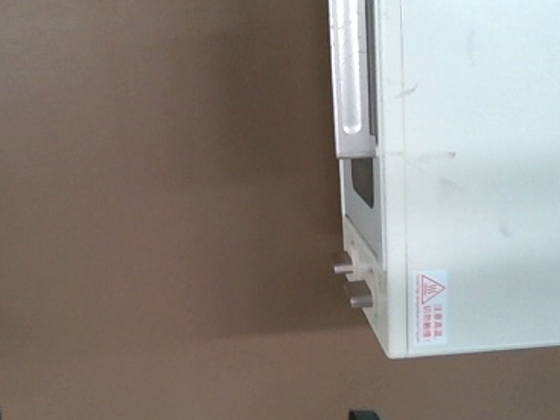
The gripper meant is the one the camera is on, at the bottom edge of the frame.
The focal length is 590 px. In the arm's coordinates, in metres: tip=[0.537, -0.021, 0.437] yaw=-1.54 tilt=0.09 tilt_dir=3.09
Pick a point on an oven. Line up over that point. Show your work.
Oven: pixel (537, 85)
Where the gripper would land: (217, 166)
Gap right in the picture ≈ 0.202 m
Gap up in the picture ≈ 0.076 m
Picture right, in the arm's axes = (cos(yaw), sin(yaw)) = (cos(-1.54), sin(-1.54)) = (0.031, -1.000)
Picture up, in the arm's axes = (-sin(yaw), cos(yaw)) = (1.000, 0.031)
Move = gap right × picture right + gap up × picture up = 0.202 × (0.031, -1.000) + 0.076 × (1.000, 0.031) = (0.082, -0.200) m
New position = tip + move = (0.537, -0.021) + (0.082, -0.200) = (0.619, -0.221) m
Distance to move = √(0.082² + (-0.200)²) = 0.216 m
Already lined up (within 0.02 m)? 0.216 ≥ 0.02, so no
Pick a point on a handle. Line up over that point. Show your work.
Handle: pixel (350, 47)
Where the gripper would land: (217, 166)
Gap right in the picture ≈ 0.090 m
Gap up in the picture ≈ 0.101 m
Picture right, in the arm's axes = (cos(yaw), sin(yaw)) = (cos(-1.54), sin(-1.54)) = (0.031, -1.000)
Picture up, in the arm's axes = (-sin(yaw), cos(yaw)) = (1.000, 0.031)
Move = gap right × picture right + gap up × picture up = 0.090 × (0.031, -1.000) + 0.101 × (1.000, 0.031) = (0.104, -0.087) m
New position = tip + move = (0.537, -0.021) + (0.104, -0.087) = (0.641, -0.108) m
Distance to move = √(0.104² + (-0.087)²) = 0.136 m
Already lined up (within 0.02 m)? 0.136 ≥ 0.02, so no
